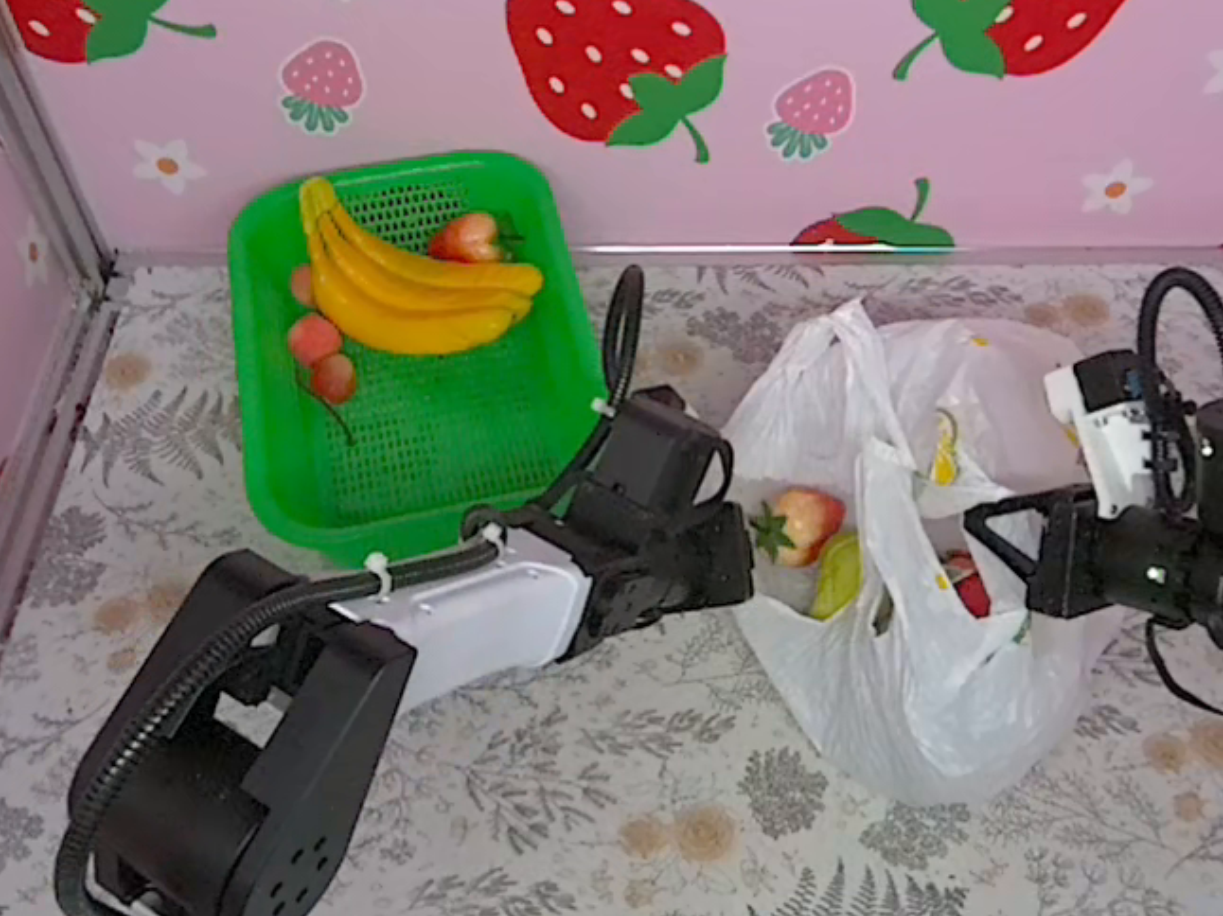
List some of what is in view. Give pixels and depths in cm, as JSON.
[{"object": "green plastic basket", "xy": [411, 358], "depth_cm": 114.6}, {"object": "red fake cherries", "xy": [324, 373], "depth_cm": 112.1}, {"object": "yellow fake banana bunch", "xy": [383, 292], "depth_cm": 116.7}]
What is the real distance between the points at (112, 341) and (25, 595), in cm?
25.2
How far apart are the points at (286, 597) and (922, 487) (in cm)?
46.1
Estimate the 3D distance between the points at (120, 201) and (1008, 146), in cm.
77.6
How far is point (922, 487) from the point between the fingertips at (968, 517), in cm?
4.3
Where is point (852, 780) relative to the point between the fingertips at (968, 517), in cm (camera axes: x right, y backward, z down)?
-6.5, -5.7, 18.0
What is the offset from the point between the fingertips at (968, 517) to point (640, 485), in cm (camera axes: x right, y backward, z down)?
-20.2, 8.4, -2.6
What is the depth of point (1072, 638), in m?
0.865
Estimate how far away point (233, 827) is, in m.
0.504
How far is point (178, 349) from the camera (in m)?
1.184
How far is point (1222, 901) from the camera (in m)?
0.878
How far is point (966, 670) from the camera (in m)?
0.829
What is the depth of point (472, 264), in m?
1.187
